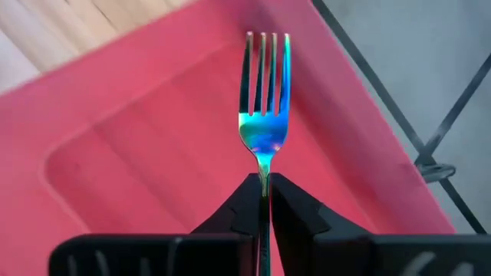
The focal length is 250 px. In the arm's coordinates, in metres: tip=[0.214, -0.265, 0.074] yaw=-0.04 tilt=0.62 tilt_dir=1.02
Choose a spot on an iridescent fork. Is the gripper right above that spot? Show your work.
Iridescent fork: at (266, 116)
Where the gripper would land: (222, 182)
Error right in the image ≈ -0.005 m, ignoring height (the point only appears right of the landing spot because of the viewpoint)
Error up in the image ≈ 0.027 m
Image right, in the arm's axes = (cos(yaw), sin(yaw)) = (cos(-0.04), sin(-0.04)) = (0.999, -0.040)
Image up, in the arm's axes = (-sin(yaw), cos(yaw)) = (0.040, 0.999)
Move = error right * image right + error up * image up = -0.005 * (0.999, -0.040) + 0.027 * (0.040, 0.999) = (-0.004, 0.027) m
Goal = tip + move = (0.214, -0.265) + (-0.004, 0.027) = (0.210, -0.238) m
Distance to move = sqrt((-0.004)^2 + 0.027^2) = 0.027 m
Lined up (within 0.02 m)? 0.027 >= 0.02, so no
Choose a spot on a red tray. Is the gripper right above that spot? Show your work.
Red tray: at (153, 153)
Where the gripper would land: (222, 182)
Error right in the image ≈ -0.049 m
Error up in the image ≈ 0.019 m
Image right, in the arm's axes = (cos(yaw), sin(yaw)) = (cos(-0.04), sin(-0.04)) = (0.999, -0.040)
Image up, in the arm's axes = (-sin(yaw), cos(yaw)) = (0.040, 0.999)
Move = error right * image right + error up * image up = -0.049 * (0.999, -0.040) + 0.019 * (0.040, 0.999) = (-0.048, 0.021) m
Goal = tip + move = (0.214, -0.265) + (-0.048, 0.021) = (0.166, -0.244) m
Distance to move = sqrt((-0.048)^2 + 0.021^2) = 0.052 m
Lined up (within 0.02 m)? 0.052 >= 0.02, so no
